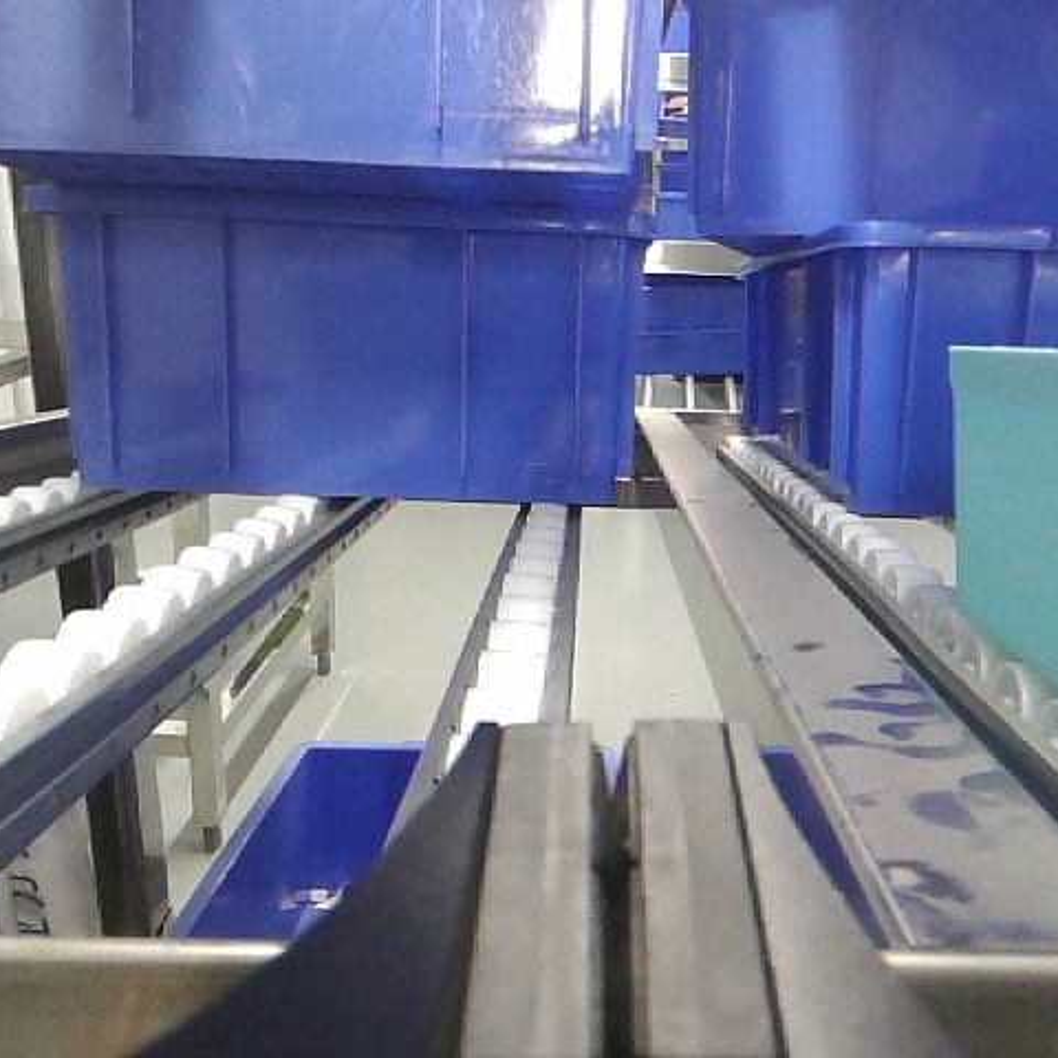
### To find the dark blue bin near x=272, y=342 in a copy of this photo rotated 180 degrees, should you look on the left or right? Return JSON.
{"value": "right"}

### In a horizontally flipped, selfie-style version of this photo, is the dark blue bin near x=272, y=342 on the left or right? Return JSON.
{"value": "right"}

